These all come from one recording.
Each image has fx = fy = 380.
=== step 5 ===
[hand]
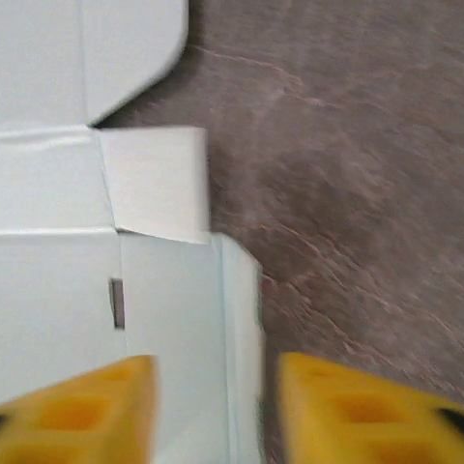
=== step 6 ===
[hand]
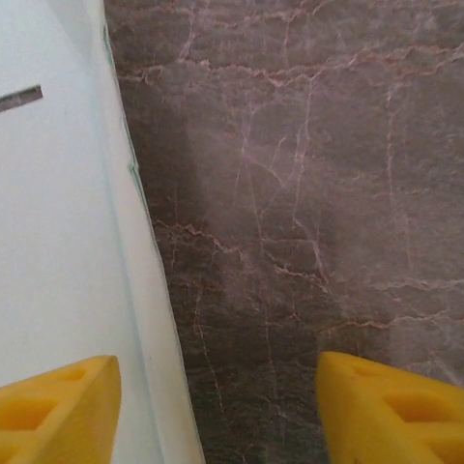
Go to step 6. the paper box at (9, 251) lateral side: Left
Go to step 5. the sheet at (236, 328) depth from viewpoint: 5 inches
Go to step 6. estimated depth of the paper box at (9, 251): 5 inches
